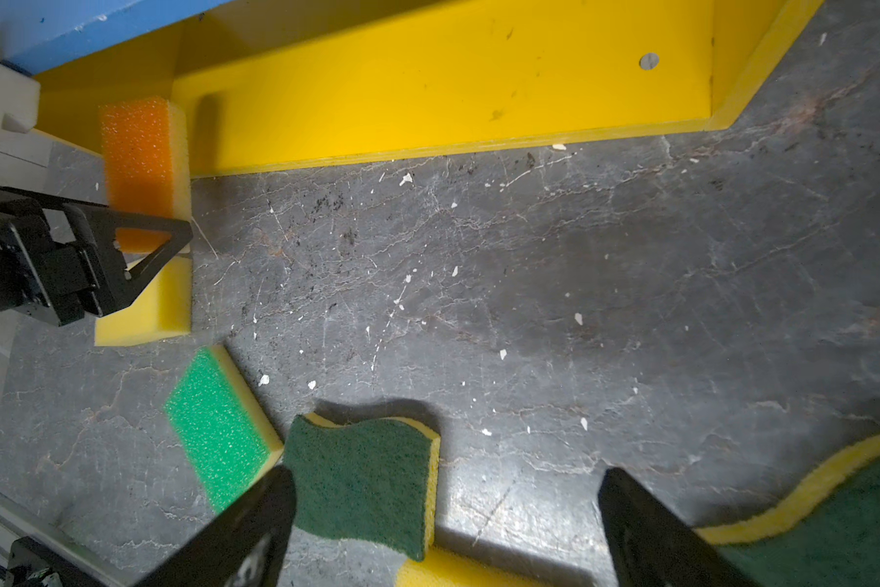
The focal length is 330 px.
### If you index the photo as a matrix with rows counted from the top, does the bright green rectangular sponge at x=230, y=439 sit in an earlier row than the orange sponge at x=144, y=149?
no

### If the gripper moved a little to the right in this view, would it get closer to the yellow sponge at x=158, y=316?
no

